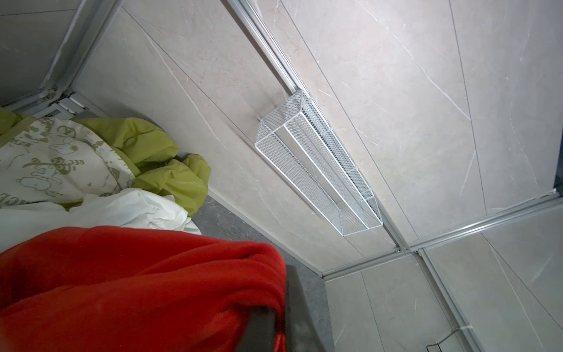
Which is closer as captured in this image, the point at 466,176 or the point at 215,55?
the point at 215,55

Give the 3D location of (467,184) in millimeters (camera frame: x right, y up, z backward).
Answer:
(635, -57, -669)

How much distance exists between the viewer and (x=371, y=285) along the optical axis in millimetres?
910

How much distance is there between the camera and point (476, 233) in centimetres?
78.8

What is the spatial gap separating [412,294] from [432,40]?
861 mm

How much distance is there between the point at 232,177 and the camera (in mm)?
645

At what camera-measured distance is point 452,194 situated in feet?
2.296

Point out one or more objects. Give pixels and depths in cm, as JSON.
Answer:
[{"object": "printed cloth", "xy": [55, 161], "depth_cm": 31.1}]

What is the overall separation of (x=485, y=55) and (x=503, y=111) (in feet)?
0.594

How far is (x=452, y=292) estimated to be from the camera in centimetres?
73.5

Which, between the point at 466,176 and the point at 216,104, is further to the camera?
the point at 466,176

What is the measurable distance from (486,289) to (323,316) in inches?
23.49

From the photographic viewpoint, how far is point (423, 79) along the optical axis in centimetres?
46.0

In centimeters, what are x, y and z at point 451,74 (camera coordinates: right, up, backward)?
(39.4, 20.0, -45.4)

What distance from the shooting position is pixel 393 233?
0.796 metres

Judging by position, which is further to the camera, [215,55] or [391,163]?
[391,163]

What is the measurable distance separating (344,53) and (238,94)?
0.845 ft

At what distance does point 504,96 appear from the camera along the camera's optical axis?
487 millimetres
